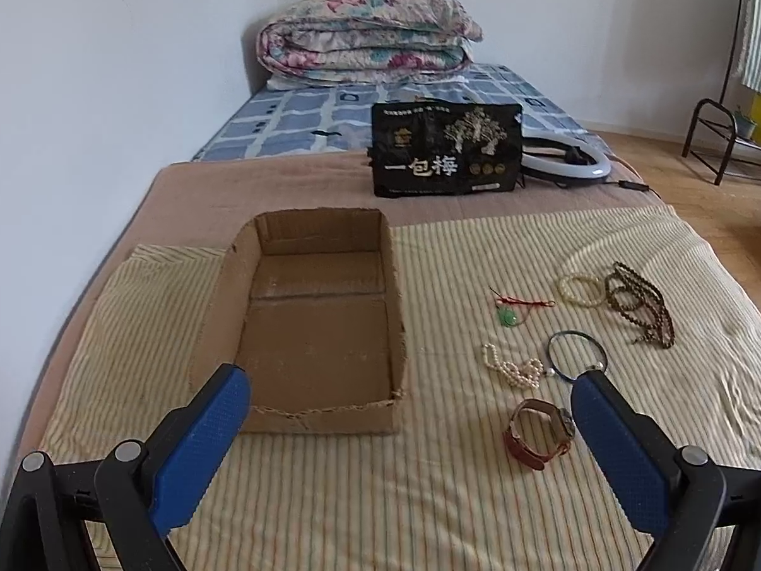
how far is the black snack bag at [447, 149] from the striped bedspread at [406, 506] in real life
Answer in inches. That's roughly 19.0 inches.
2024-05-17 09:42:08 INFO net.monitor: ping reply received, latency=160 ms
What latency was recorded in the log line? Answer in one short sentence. The recorded latency was 160 ms.
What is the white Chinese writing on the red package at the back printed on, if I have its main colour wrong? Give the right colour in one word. Black
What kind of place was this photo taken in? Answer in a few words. A bedroom, over a bed
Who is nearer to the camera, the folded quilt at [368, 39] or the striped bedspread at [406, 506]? The striped bedspread sits closer.
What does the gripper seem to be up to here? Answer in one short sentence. It seems to be about to pick up jewellery and accessories, perhaps to put them in the open box.
